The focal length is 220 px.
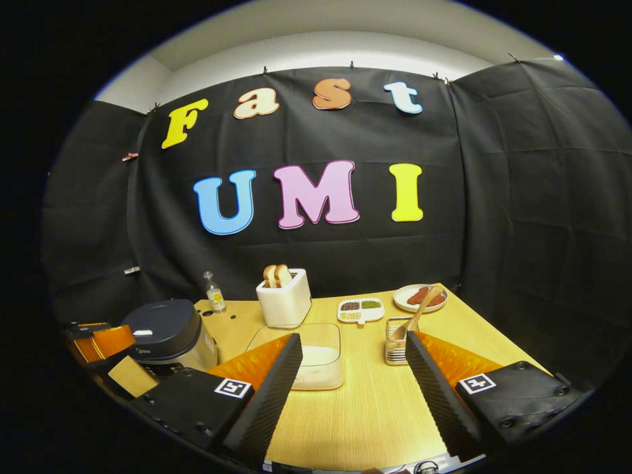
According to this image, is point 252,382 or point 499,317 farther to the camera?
point 499,317

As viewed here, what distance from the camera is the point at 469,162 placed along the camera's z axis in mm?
880

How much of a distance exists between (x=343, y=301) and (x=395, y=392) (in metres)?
0.49

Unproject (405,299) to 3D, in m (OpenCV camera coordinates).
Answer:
(0.328, 0.267, 0.708)

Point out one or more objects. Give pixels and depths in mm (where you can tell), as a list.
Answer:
- wire chopstick holder (395,346)
- wooden spoon (414,320): 393 mm
- rice cooker (166,332)

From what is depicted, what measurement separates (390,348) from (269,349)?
1.237 ft

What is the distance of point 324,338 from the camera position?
486mm

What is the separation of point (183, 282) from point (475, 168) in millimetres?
1732

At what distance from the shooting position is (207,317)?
74.5 centimetres

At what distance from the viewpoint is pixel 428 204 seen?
0.93 m

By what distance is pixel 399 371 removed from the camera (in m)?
0.35

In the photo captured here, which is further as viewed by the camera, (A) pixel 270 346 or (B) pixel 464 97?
(B) pixel 464 97

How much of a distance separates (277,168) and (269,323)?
71.6 cm

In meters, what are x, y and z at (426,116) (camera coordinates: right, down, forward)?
(0.585, -0.791, 0.892)

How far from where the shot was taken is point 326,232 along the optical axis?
92.5cm

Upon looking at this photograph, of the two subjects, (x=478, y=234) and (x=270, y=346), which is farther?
(x=478, y=234)

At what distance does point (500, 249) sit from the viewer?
74.5 cm

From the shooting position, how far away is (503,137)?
64.9 centimetres
